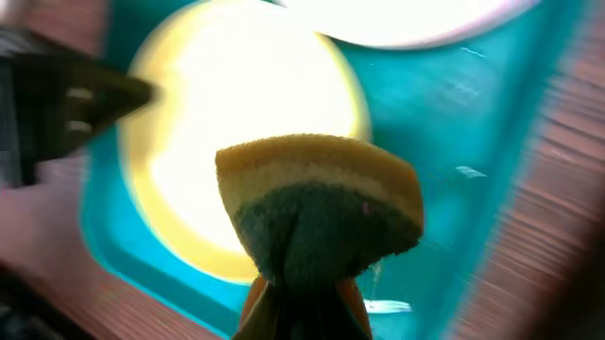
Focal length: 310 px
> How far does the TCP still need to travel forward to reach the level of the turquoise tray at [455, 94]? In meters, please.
The turquoise tray at [455, 94] is 0.101 m ahead.
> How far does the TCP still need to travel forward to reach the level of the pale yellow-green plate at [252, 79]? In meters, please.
The pale yellow-green plate at [252, 79] is 0.143 m ahead.
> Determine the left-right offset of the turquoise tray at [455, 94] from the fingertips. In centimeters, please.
8.6 cm right to line up with the turquoise tray at [455, 94].
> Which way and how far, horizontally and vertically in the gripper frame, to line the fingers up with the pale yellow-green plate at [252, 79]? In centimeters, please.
Aligning the claw with the pale yellow-green plate at [252, 79] in gripper coordinates takes 3.3 cm left and 4.0 cm up.
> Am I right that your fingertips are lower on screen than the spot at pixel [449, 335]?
No.
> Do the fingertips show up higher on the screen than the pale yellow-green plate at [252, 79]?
No.
